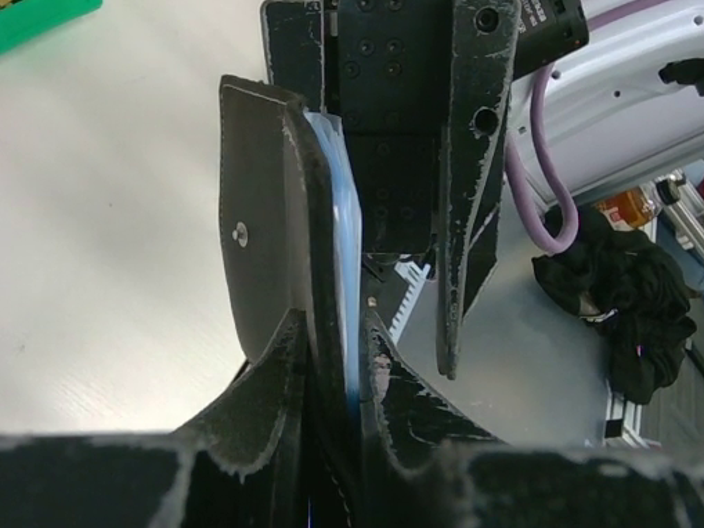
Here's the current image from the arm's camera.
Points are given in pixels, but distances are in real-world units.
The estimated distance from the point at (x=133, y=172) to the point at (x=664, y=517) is 522 mm.
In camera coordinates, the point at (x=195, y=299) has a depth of 506 mm.
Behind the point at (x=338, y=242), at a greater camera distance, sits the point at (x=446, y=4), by 92 mm.
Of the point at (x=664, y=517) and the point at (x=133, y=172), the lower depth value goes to the point at (x=664, y=517).
